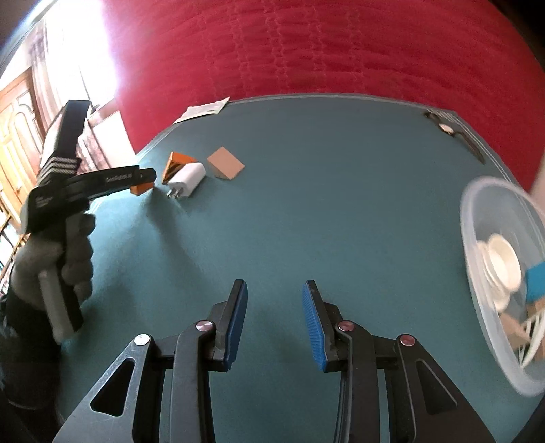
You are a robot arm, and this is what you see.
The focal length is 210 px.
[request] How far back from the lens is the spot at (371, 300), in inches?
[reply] 4.9 in
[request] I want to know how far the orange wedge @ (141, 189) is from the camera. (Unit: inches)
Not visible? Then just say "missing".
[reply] 9.0 in
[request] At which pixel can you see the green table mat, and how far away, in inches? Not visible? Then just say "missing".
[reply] (306, 204), 7.6 in
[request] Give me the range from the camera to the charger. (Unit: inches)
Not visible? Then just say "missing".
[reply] 8.9 in
